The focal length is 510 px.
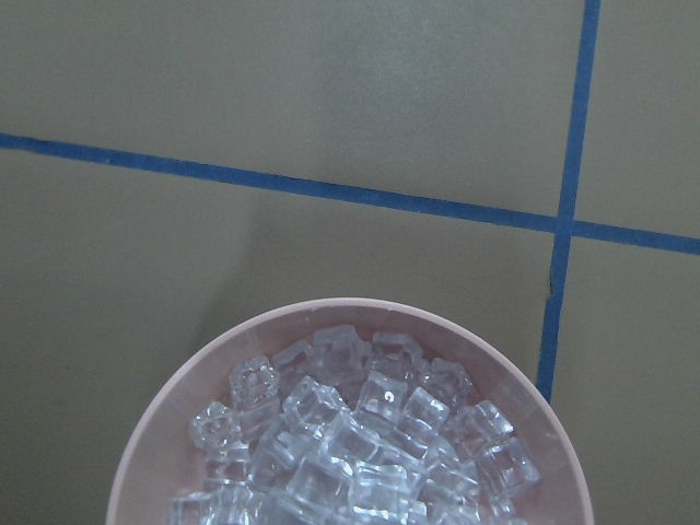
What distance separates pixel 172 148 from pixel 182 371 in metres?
0.166

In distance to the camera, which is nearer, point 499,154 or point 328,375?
point 328,375

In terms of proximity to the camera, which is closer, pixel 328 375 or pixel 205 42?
pixel 328 375

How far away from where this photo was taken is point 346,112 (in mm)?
323

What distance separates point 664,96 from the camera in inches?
12.60

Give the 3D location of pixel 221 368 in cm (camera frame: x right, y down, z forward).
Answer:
(-6.3, 5.2, 24.6)

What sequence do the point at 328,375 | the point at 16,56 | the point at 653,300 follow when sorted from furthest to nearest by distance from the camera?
the point at 16,56, the point at 653,300, the point at 328,375

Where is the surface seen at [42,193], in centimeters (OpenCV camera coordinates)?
(-19.8, -4.3, 32.3)

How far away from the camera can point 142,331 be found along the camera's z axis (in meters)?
0.314

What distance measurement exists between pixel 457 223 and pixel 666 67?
0.168m

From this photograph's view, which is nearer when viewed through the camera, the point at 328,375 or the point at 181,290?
the point at 328,375

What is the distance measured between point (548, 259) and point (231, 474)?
0.221m

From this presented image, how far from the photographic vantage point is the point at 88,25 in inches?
13.05

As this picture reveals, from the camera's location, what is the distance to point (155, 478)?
9.33 inches

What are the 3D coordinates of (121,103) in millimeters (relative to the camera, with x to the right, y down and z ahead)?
(-148, -102, 327)

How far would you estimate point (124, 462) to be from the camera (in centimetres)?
21.2

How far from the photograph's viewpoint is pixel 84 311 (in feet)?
1.037

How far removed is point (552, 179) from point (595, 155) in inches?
1.23

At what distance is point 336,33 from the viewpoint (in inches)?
12.90

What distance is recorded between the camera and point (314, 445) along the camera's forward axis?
254 mm

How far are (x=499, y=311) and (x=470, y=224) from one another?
56mm

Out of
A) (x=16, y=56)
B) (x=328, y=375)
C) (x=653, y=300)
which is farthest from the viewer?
(x=16, y=56)

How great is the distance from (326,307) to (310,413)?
0.227 feet
